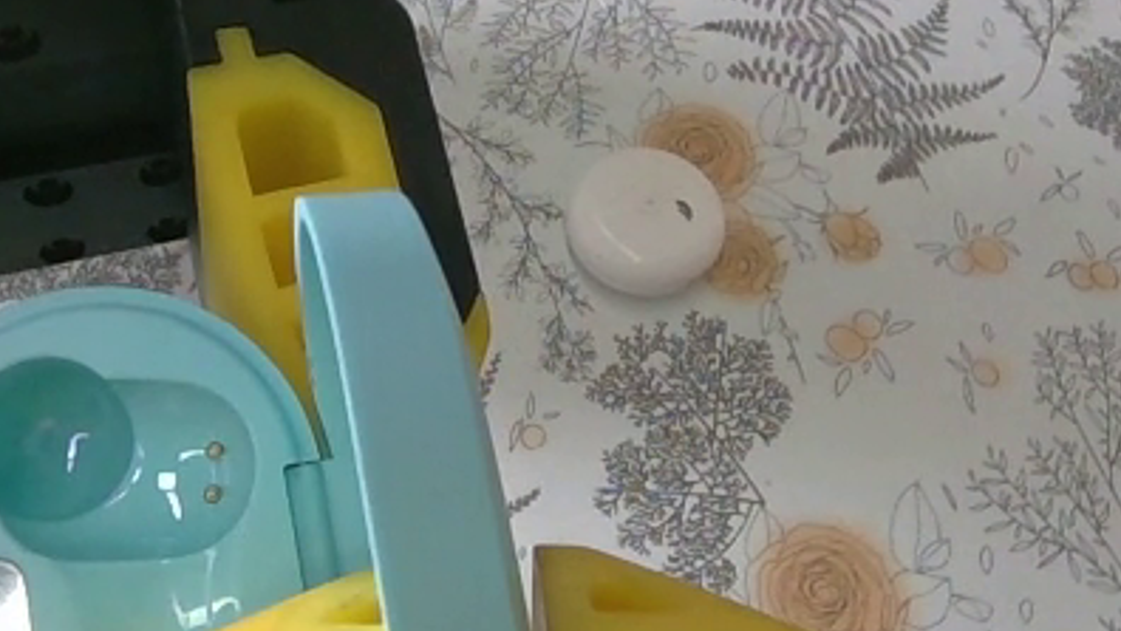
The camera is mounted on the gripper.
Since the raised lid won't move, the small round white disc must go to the left in the image to meet it.
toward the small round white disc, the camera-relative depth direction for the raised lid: farther
